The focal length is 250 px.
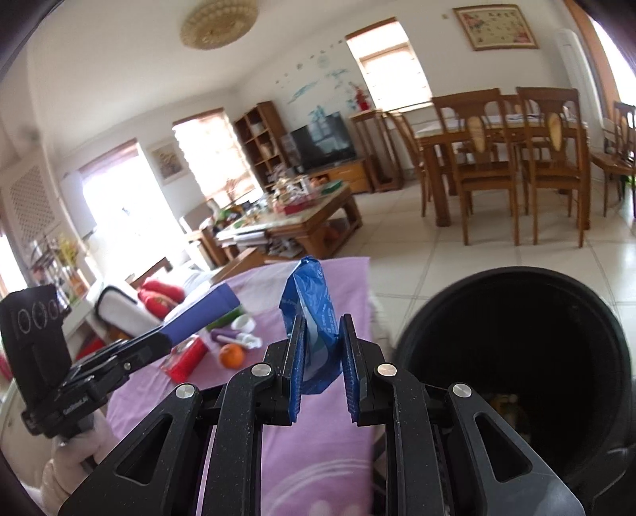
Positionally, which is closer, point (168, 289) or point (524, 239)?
point (524, 239)

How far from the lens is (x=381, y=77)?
2.72 meters

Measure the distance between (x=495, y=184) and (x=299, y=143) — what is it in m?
3.30

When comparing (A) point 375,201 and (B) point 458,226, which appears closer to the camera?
(B) point 458,226

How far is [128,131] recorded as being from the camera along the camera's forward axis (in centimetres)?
265.6

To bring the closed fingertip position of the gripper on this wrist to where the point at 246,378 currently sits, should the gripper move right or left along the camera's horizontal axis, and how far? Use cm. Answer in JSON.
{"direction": "left", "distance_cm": 2.9}

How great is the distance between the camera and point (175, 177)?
3.38 m

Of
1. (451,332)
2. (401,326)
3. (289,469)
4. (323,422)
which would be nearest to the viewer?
(289,469)

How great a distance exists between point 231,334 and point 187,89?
4.63 metres

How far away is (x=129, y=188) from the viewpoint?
2828mm

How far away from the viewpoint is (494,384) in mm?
322

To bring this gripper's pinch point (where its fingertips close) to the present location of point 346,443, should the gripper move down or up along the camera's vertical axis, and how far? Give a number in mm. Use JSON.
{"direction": "down", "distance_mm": 125}

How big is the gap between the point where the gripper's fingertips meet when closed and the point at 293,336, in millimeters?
21

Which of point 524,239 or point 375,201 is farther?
point 375,201

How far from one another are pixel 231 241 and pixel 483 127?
8.488 ft

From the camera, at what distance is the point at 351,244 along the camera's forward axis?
2.28 metres

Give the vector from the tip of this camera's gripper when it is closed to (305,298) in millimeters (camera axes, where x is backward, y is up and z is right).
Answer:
(-11, 18, -8)

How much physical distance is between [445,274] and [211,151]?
13.900ft

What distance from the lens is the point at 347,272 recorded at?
437 millimetres

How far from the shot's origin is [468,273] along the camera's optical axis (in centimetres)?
134.4

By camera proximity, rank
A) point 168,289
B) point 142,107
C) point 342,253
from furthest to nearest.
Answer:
point 142,107, point 342,253, point 168,289

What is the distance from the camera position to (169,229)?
3349mm

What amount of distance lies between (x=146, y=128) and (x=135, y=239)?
1.91m

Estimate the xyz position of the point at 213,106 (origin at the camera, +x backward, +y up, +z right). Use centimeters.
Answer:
(-374.3, 310.6, -203.2)

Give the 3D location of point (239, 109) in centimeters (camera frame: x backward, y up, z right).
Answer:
(-415.2, 322.5, -162.9)

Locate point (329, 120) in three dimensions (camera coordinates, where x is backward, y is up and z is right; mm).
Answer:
(-3250, 2187, 172)

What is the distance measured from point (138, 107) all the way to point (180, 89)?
787 mm
